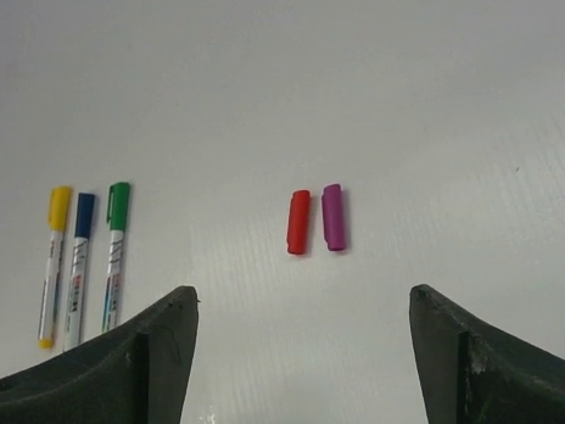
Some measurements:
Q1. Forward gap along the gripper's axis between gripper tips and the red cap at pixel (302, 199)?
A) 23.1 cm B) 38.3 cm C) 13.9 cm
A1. C)

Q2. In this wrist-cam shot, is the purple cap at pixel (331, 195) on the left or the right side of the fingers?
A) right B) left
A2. A)

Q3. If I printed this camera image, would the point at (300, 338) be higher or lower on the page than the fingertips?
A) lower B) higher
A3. A)

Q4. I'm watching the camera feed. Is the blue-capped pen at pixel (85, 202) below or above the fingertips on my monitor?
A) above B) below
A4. A)

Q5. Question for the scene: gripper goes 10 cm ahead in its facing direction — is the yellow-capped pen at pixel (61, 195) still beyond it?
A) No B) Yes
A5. B)

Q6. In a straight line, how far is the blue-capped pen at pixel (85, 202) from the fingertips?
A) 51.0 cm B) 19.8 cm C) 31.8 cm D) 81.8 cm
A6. C)

